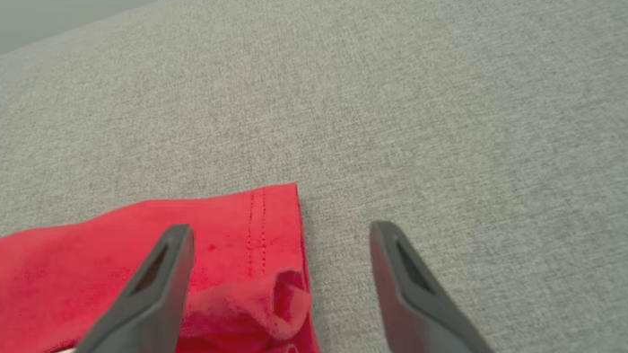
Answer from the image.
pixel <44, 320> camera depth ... 151 mm
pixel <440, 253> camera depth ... 155 mm
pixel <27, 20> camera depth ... 635 mm
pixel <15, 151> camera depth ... 240 mm
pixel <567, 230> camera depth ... 154 mm
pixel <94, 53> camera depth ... 311 mm
